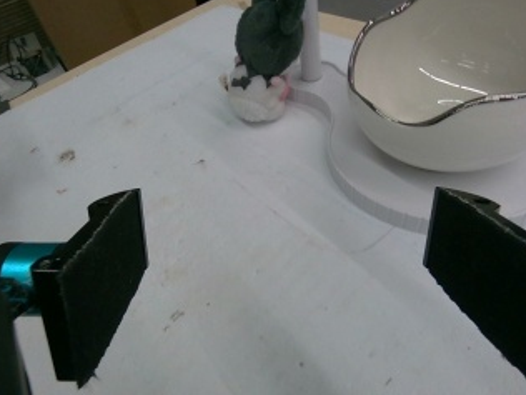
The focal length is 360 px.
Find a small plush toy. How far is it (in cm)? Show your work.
Pixel: (268, 30)
Endpoints: (234, 46), (292, 62)
Apparent size = sqrt((292 - 234)^2 + (62 - 46)^2) = 60 px
Real size ≈ 5.3 cm
Depth = focal length * real size / apparent size = 360 * 5.3 / 60 = 31.8 cm
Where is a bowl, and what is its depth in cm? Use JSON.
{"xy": [471, 64], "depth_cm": 26.3}
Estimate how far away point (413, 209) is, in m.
0.235
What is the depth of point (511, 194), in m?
0.229
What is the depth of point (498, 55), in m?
0.252
